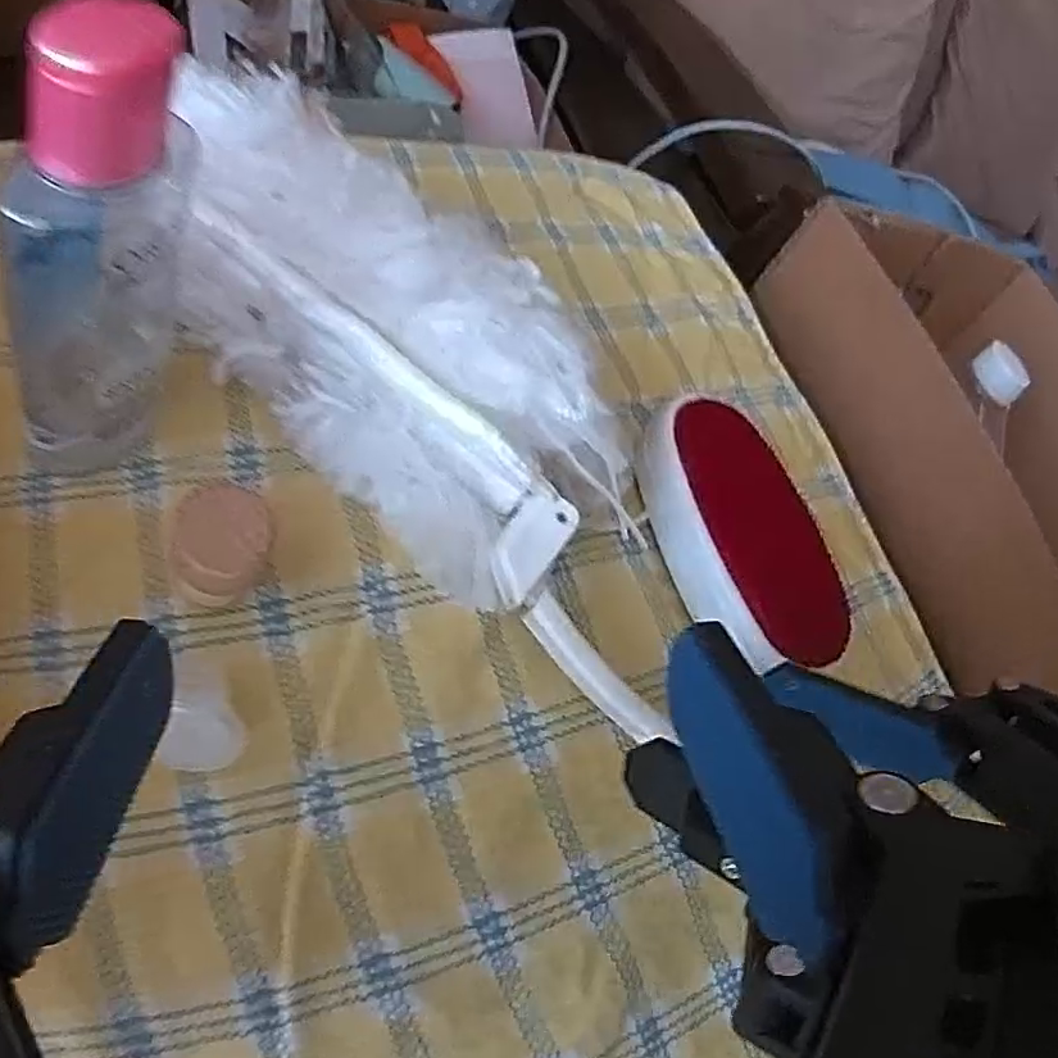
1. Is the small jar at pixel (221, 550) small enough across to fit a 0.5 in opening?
No.
